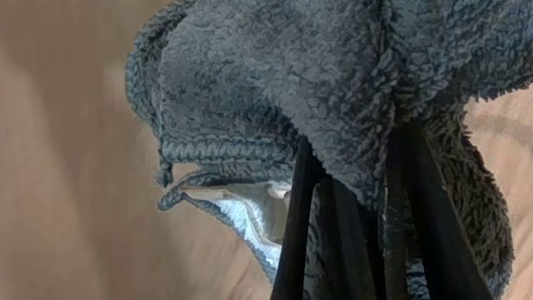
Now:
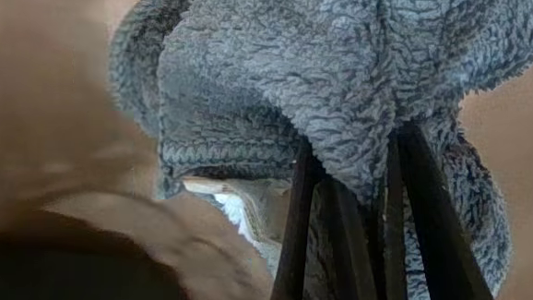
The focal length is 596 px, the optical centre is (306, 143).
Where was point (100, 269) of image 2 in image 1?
out of view
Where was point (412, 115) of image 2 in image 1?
moved
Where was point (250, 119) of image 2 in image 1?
moved
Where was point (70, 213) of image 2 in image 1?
out of view
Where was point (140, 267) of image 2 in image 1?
out of view
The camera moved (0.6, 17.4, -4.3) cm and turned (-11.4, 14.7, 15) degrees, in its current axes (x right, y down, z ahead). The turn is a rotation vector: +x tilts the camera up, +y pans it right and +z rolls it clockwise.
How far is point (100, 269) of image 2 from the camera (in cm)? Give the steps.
Match in image 1: out of view, so can't triangulate
Depth ≈ 52.0 cm
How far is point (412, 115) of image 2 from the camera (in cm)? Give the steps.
Match in image 1: it moved, so can't triangulate
Depth ≈ 12.2 cm
